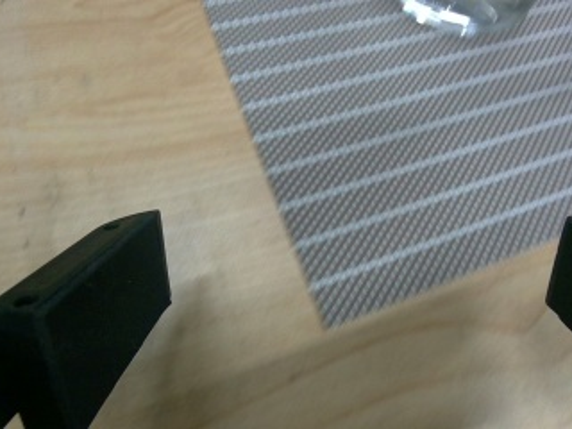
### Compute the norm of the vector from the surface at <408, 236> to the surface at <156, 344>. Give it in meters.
0.079 metres.

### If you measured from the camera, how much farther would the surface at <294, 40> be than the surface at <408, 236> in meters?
0.029 metres.

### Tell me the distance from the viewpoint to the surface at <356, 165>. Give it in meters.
0.127 metres.

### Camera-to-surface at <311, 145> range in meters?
0.130 metres.

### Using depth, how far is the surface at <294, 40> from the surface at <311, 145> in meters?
0.046 metres.

